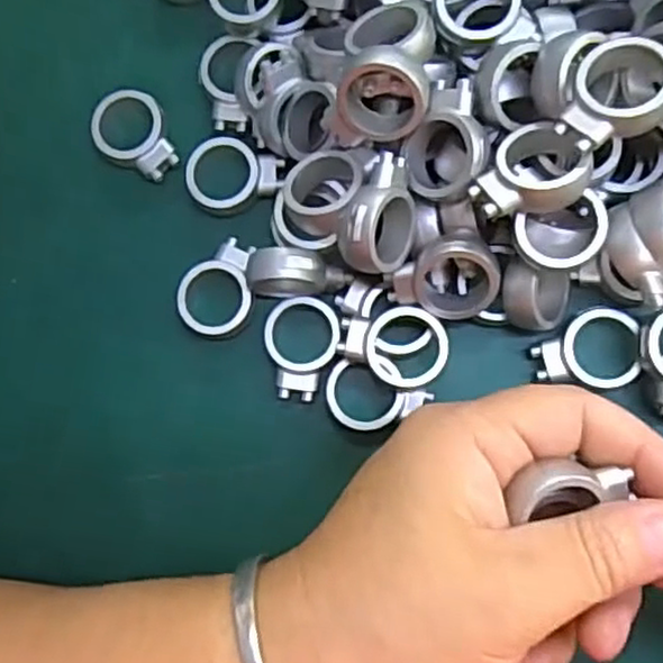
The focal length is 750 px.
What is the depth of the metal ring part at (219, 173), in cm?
26.1
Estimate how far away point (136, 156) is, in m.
0.263
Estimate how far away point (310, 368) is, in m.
0.246
